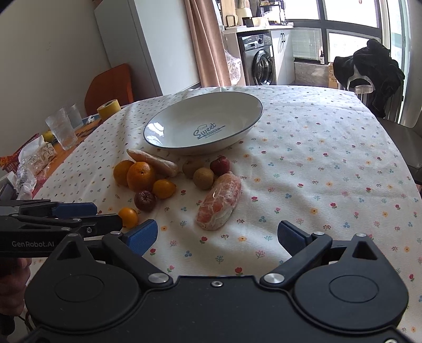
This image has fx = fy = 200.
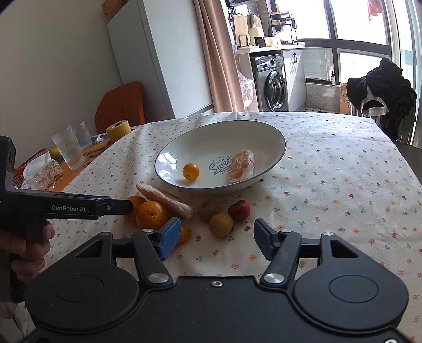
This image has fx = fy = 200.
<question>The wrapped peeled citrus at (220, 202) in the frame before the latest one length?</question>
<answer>2.7 in.</answer>
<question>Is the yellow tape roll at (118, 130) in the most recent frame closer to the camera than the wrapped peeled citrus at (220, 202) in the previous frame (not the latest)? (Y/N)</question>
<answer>N.</answer>
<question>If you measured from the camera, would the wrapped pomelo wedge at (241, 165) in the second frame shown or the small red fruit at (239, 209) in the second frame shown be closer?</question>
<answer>The small red fruit.</answer>
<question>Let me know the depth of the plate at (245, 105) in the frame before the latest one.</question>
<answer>13.5 in.</answer>
